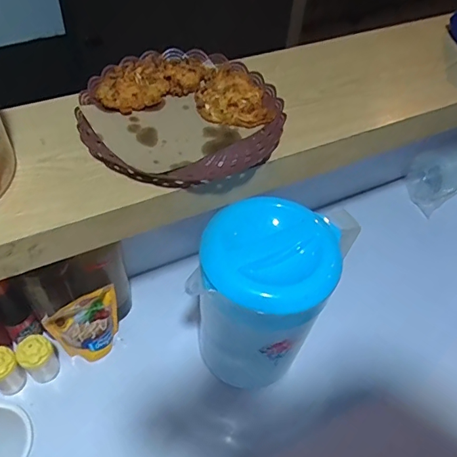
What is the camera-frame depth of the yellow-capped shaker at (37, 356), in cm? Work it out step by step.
Edge pixels: (22, 340), (57, 375)
Real size parallel to the image plane ≈ 6.7 cm
Size in pixels = √((57 − 22)² + (375 − 340)²) = 49 px
Focal length ≈ 450 px
Depth = focal length × real size ÷ size in pixels = 450 × 6.7 ÷ 49 = 61.5 cm
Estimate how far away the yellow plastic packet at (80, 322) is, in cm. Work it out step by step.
Edge pixels: (43, 326), (114, 288)
Real size parallel to the image plane ≈ 11.0 cm
Size in pixels = √((114 − 43)² + (326 − 288)²) = 81 px
Depth = focal length × real size ÷ size in pixels = 450 × 11.0 ÷ 81 = 61.1 cm
